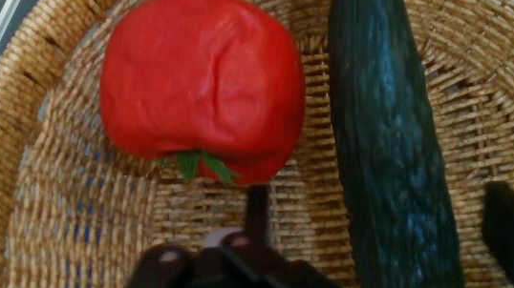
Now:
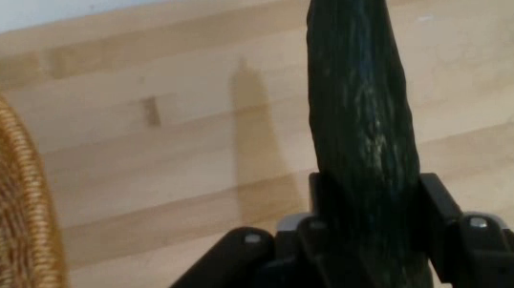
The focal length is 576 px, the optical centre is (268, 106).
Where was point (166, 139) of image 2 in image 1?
out of view
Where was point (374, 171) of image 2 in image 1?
moved
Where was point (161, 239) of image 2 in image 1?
out of view
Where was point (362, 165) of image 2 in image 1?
moved
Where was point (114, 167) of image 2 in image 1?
out of view
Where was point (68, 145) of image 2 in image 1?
out of view
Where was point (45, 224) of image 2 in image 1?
out of view
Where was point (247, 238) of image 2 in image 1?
on the gripper
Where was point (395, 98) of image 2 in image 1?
moved
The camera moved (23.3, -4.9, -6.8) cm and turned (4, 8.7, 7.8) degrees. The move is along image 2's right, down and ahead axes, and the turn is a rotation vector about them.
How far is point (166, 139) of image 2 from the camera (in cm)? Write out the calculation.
Same point in image 1: out of view, so can't triangulate
Depth ≈ 36.6 cm
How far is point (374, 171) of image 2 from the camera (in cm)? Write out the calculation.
Same point in image 1: it moved, so can't triangulate
Depth ≈ 16.4 cm
